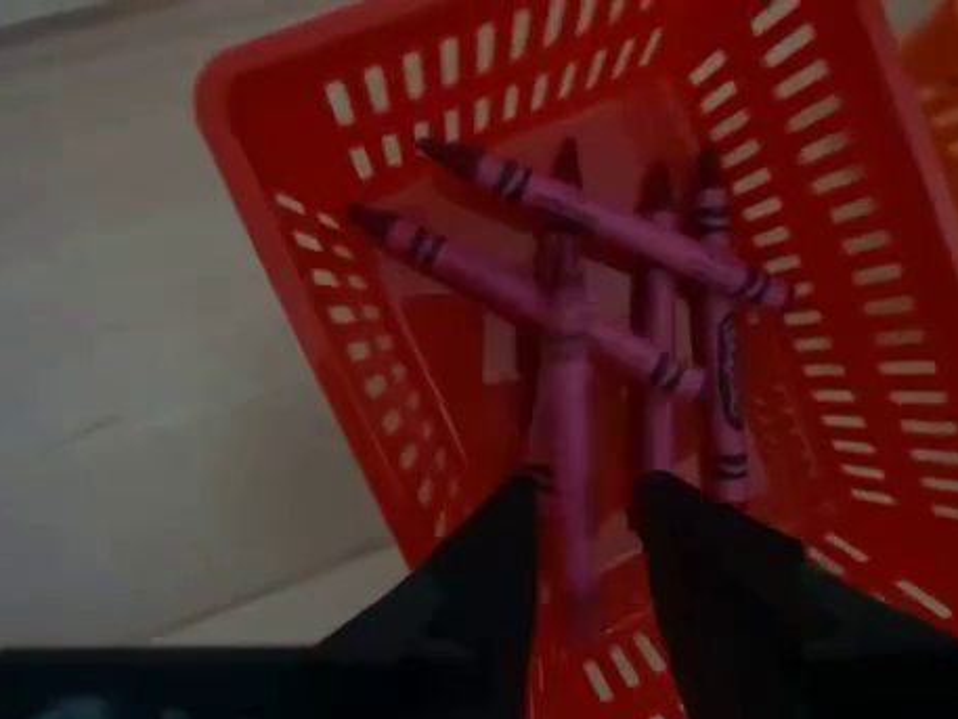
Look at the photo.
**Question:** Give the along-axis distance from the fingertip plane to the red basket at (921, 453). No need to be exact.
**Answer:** 36 mm

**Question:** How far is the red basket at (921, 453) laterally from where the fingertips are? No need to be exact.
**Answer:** 73 mm right

